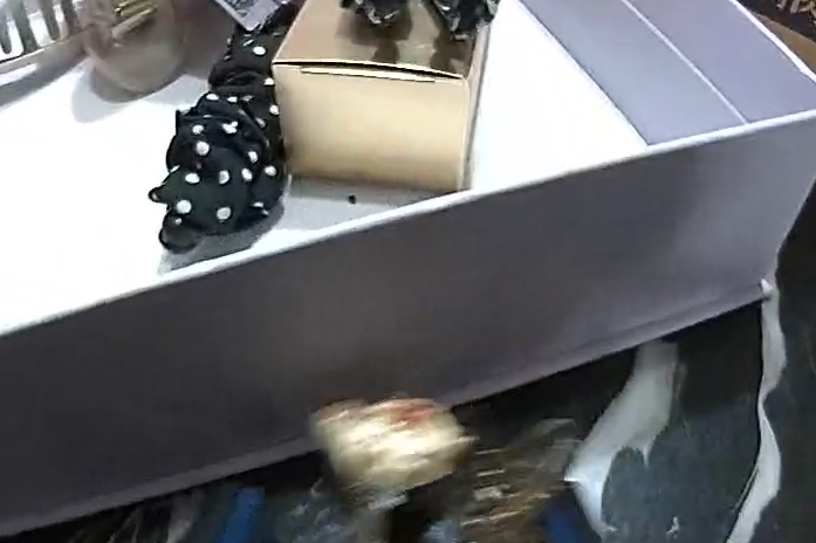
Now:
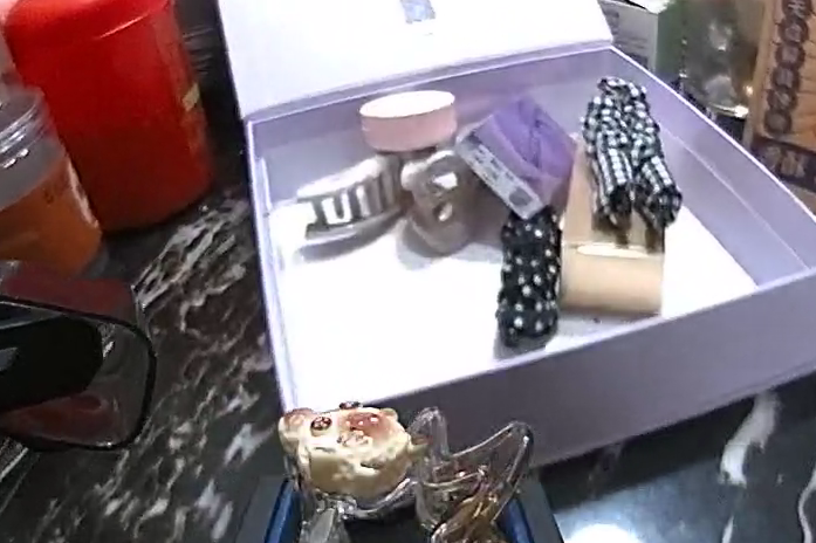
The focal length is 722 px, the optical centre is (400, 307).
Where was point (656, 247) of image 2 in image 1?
[454, 65]
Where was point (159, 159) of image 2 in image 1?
out of view
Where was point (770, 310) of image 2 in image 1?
[672, 189]
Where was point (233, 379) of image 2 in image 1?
out of view
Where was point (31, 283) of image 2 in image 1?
moved
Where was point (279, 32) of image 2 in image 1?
out of view
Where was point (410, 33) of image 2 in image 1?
out of view
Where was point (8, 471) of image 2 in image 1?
out of view
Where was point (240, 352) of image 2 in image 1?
out of view
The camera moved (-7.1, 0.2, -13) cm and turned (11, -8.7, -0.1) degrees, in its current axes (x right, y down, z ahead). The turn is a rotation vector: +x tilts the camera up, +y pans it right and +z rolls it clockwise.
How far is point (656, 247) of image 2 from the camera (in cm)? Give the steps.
Match in image 1: (454, 65)
Lens distortion: too large to triangulate
Estimated depth ≈ 28.5 cm
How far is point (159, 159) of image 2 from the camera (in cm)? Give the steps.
Match in image 1: out of view, so can't triangulate
Estimated depth ≈ 40.2 cm
